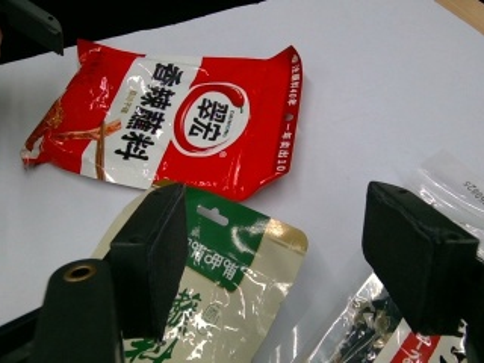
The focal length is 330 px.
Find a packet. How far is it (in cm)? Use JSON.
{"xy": [185, 120], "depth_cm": 28.1}
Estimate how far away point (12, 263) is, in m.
0.220
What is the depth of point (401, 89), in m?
0.295
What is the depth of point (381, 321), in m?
0.172
